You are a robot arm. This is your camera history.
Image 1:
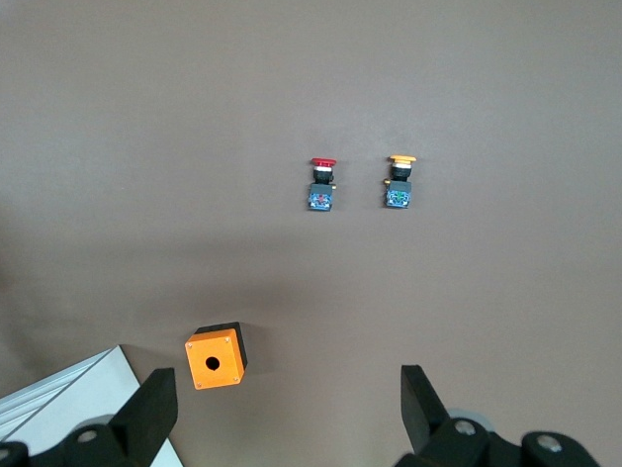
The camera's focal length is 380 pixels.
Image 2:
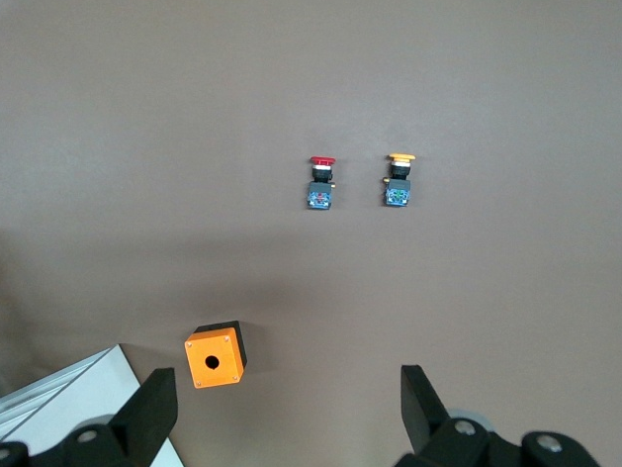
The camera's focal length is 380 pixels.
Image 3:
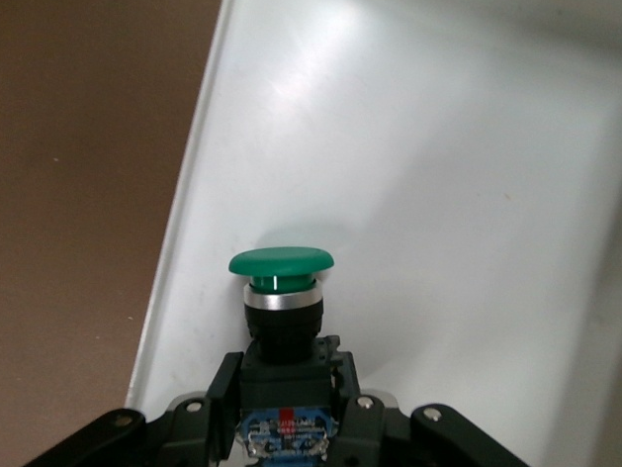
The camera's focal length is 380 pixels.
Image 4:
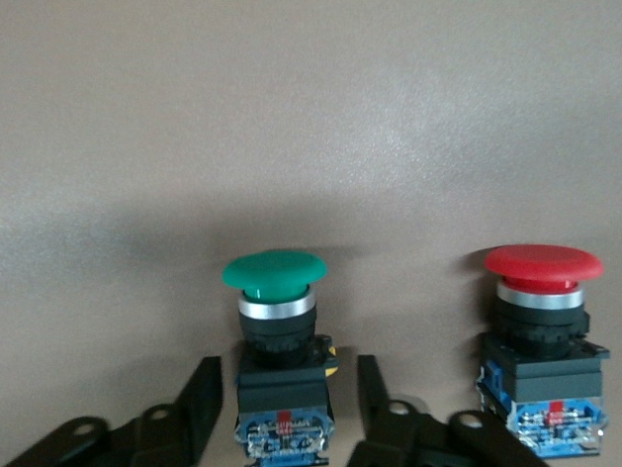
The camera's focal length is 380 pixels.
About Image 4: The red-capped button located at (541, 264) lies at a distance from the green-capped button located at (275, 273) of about 9.5 centimetres.
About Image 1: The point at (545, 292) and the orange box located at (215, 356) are 53.5 centimetres apart.
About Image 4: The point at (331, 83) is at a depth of 15.0 centimetres.
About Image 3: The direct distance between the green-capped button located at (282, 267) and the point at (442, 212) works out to 7.8 centimetres.
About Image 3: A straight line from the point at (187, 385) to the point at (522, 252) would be 16.0 centimetres long.
